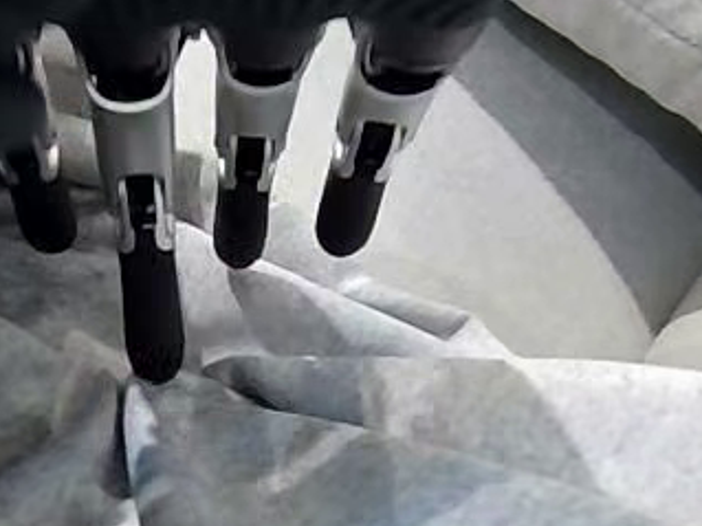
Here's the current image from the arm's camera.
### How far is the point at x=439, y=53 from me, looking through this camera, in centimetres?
11.2 centimetres

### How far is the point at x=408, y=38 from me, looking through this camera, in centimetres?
10.4 centimetres

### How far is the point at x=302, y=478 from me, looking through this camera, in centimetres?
12.8 centimetres

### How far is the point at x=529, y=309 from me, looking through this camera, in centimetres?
38.3 centimetres

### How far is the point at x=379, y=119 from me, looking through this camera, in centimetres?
14.4 centimetres

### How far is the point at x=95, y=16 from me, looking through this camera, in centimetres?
8.2 centimetres

